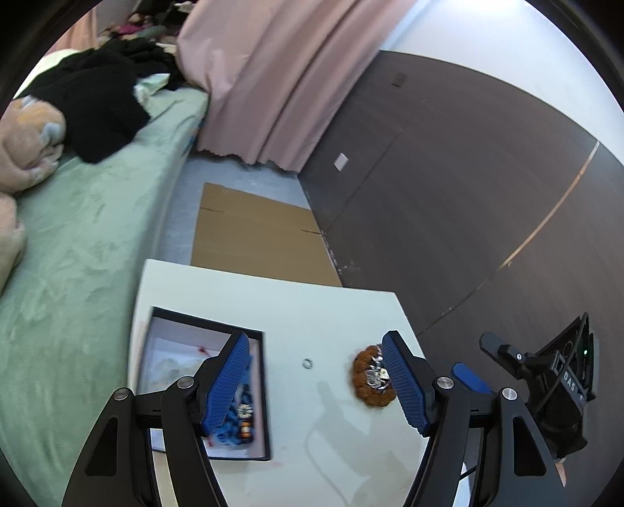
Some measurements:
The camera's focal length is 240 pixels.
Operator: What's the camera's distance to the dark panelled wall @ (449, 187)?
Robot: Approximately 71.4 cm.
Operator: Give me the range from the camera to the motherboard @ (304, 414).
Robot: Not visible.
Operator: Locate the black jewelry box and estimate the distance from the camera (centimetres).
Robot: (261, 394), 17.4 cm
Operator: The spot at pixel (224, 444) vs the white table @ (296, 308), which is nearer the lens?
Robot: The spot at pixel (224, 444).
